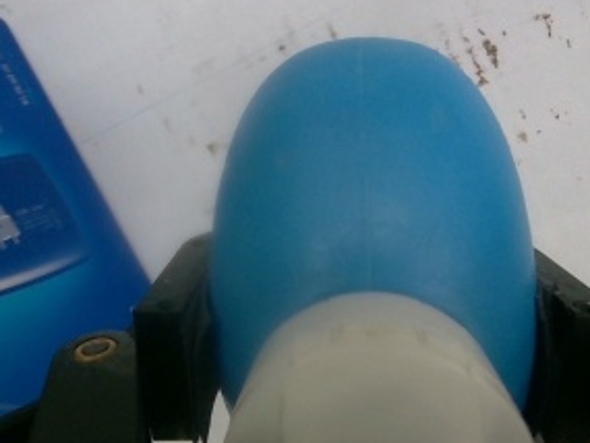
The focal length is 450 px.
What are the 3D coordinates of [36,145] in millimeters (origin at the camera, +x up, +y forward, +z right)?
(44, 264, -150)

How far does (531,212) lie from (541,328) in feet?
0.776

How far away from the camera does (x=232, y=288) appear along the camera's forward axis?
7.7 cm

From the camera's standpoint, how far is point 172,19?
10.95 inches

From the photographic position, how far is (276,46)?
27.6cm

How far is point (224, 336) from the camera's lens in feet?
0.259

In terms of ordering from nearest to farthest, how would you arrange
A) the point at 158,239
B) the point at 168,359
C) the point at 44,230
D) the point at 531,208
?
the point at 168,359, the point at 44,230, the point at 531,208, the point at 158,239

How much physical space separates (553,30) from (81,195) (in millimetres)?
302

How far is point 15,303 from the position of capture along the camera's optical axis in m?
0.206

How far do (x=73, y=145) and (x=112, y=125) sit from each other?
30 mm

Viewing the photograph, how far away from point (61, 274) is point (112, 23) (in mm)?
156

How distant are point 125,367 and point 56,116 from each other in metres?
0.279

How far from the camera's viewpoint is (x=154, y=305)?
7.4cm

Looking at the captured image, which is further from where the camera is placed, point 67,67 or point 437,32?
point 67,67

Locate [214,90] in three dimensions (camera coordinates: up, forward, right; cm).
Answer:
(8.3, 28.6, -5.1)

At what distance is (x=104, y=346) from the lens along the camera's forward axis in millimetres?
71

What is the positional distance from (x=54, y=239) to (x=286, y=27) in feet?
0.590

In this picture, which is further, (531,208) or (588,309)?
(531,208)

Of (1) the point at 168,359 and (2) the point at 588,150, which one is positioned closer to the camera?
(1) the point at 168,359

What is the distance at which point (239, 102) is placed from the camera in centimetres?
28.6

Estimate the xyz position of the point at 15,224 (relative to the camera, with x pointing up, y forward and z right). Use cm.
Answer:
(-0.2, 22.4, -13.8)

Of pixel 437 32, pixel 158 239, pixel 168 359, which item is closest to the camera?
pixel 168 359

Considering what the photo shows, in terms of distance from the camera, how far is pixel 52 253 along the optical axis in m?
0.240
